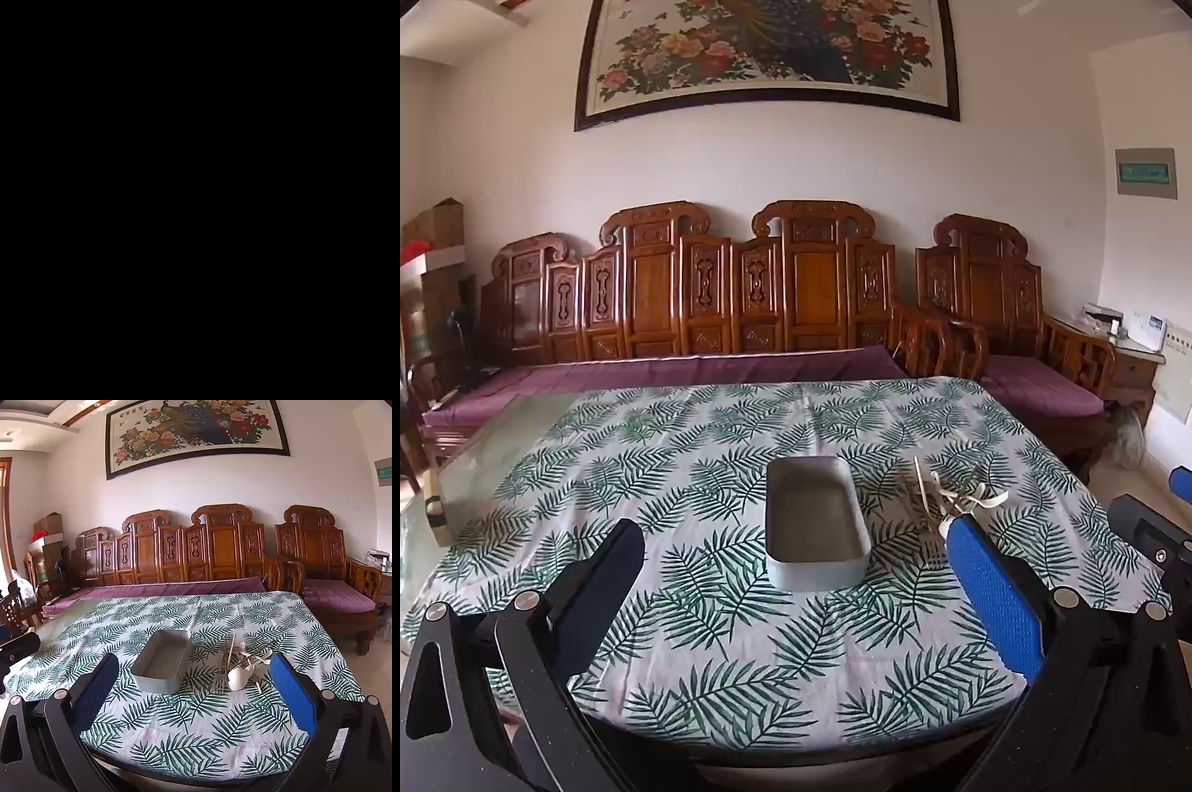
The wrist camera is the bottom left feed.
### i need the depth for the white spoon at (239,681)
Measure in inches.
About 15.4 in.

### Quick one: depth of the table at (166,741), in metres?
About 0.275 m.

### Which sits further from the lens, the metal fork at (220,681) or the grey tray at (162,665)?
The grey tray.

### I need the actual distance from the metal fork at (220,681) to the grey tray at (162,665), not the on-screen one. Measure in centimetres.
About 17.0 cm.

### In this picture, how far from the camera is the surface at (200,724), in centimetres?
About 30.9 cm.

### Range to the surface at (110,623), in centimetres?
About 76.0 cm.

